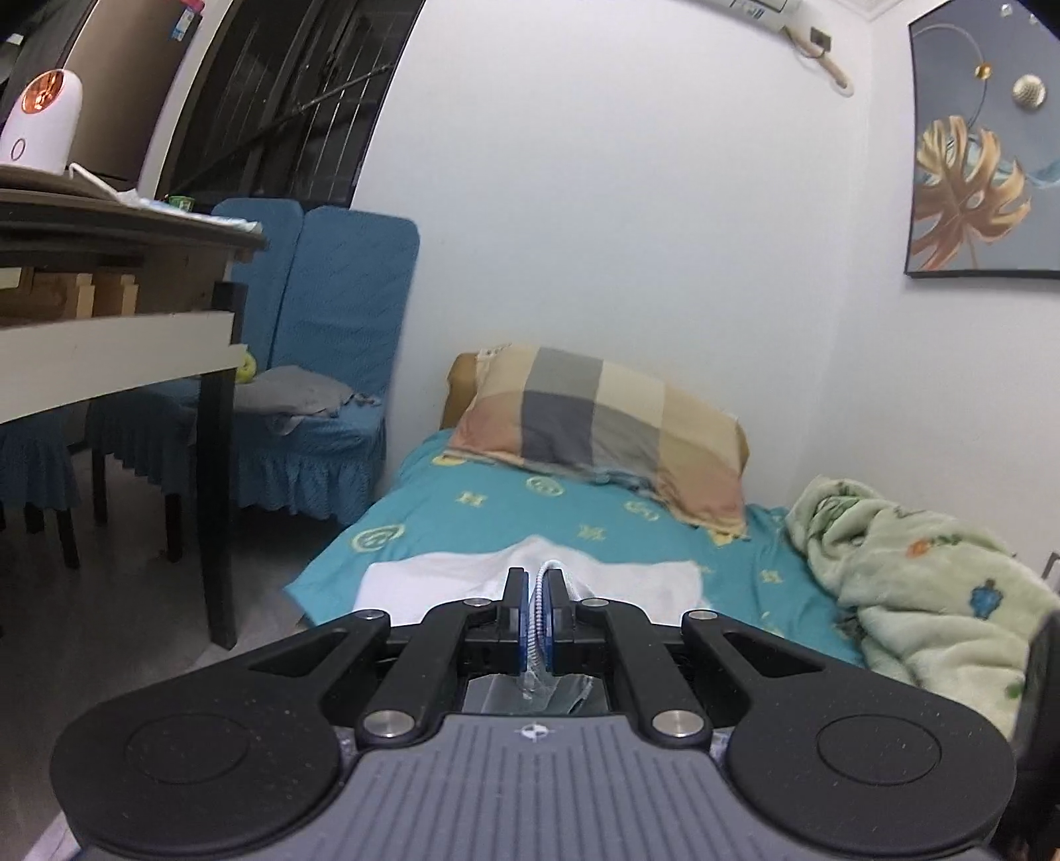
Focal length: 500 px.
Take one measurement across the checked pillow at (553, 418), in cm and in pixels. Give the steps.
True span ≈ 77.4 cm
Endpoints: (451, 387), (742, 475)
Span in the image = √((742 − 451)² + (475 − 387)²) = 304 px
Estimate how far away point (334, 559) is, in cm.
58.2
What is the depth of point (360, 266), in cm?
125.7
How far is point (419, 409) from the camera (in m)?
1.416
